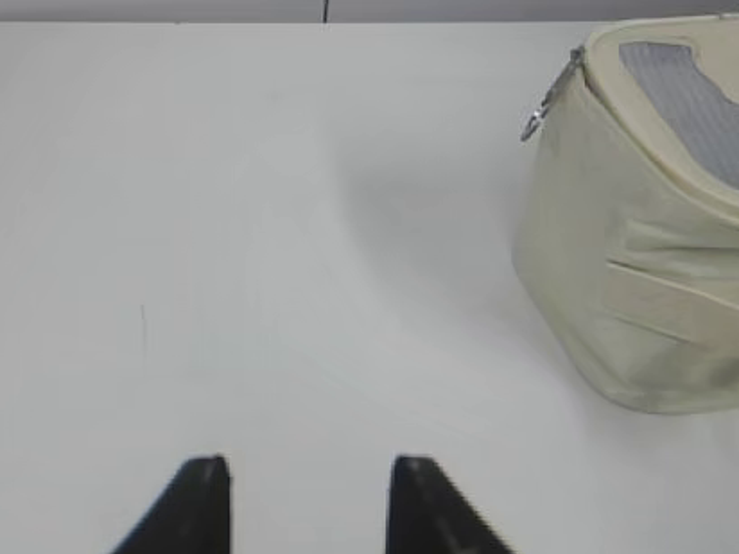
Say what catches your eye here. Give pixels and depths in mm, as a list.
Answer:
- bag [684,269]: 371 mm

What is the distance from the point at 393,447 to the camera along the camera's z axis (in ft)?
1.302

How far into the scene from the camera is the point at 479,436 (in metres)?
0.407

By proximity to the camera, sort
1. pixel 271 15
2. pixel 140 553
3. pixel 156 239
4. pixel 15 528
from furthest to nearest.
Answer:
pixel 271 15 → pixel 156 239 → pixel 15 528 → pixel 140 553

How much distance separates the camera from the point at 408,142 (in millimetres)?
561

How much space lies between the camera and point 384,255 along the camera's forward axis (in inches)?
19.07

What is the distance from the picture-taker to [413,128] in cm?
57.3

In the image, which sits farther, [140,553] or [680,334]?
[680,334]

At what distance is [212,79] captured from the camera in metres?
0.587

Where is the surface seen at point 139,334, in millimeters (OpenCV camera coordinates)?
(-113, 28, 425)

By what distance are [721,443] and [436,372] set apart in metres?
0.132

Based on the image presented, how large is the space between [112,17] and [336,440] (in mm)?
408

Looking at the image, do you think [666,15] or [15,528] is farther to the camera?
[666,15]

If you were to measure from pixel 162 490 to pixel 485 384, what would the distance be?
0.526ft

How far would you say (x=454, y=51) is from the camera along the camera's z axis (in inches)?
25.40

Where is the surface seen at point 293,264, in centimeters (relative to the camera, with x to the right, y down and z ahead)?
(-4.1, -0.7, 47.1)

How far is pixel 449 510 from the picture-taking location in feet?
0.330

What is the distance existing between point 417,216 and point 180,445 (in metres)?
0.202
